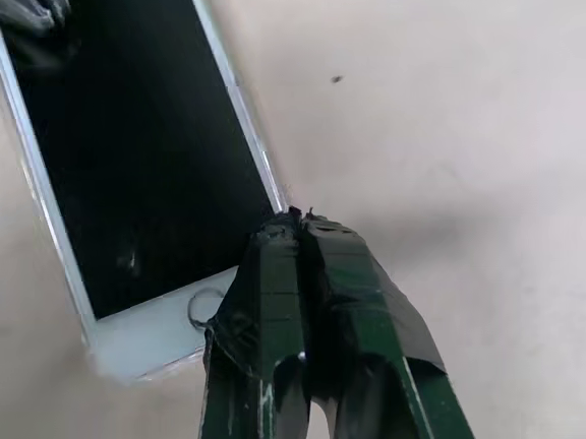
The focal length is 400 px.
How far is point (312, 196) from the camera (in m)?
0.105
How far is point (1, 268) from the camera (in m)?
0.095
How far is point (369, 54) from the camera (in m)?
0.113
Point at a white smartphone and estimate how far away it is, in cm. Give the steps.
Pixel: (155, 185)
Endpoints: (34, 189), (249, 113)
Span in the image = √((249 - 34)² + (189 - 113)²) = 228 px
Real span ≈ 5.6 cm
Depth = focal length · real span / span in the image = 400 · 5.6 / 228 = 9.8 cm
